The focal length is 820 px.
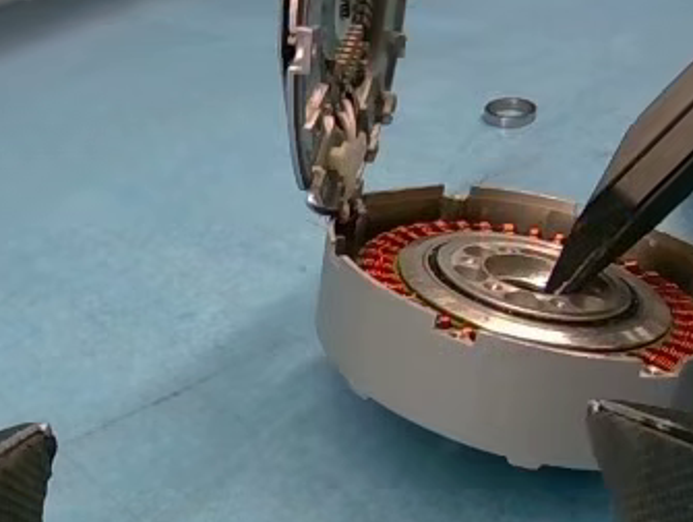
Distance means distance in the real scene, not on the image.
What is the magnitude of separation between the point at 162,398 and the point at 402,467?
2.71 inches

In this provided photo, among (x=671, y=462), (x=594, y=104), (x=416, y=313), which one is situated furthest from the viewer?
(x=594, y=104)

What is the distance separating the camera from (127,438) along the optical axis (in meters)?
0.204

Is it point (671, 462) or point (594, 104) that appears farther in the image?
point (594, 104)

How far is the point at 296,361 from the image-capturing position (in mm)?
231

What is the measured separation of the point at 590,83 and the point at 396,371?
0.273 m

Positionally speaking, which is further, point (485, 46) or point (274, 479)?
point (485, 46)

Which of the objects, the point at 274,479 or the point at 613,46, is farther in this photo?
the point at 613,46

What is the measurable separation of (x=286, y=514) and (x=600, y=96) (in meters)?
0.281

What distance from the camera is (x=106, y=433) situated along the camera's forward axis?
206mm

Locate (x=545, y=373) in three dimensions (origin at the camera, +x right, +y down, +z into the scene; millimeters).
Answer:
(38, 22, 163)

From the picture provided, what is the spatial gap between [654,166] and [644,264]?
0.044 metres

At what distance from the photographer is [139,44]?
1.572 ft

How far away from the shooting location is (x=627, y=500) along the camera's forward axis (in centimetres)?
10.2

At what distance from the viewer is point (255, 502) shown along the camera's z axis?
186 mm

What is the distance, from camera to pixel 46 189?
0.331 meters

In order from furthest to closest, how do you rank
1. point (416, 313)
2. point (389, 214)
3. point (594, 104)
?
point (594, 104) > point (389, 214) > point (416, 313)

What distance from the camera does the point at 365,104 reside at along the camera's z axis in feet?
0.644

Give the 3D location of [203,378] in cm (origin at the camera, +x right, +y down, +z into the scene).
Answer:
(-4.0, 3.3, 22.5)

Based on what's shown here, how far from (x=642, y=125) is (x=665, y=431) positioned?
0.104 meters

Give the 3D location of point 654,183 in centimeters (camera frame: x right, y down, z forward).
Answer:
(6.2, -1.5, 17.7)

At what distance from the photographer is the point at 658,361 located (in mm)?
173

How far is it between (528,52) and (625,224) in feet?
0.926
